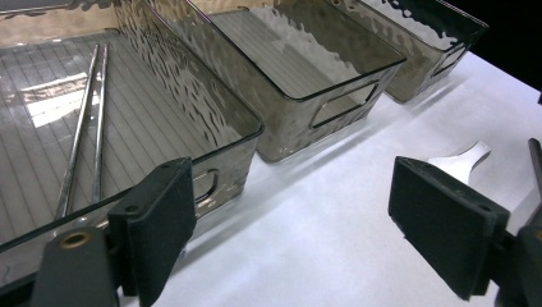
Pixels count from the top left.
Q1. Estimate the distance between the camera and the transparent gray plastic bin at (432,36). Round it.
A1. The depth of the transparent gray plastic bin at (432,36) is 16 inches.

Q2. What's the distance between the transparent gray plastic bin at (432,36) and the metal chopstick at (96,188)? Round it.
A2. Taking depth into account, the transparent gray plastic bin at (432,36) and the metal chopstick at (96,188) are 19 inches apart.

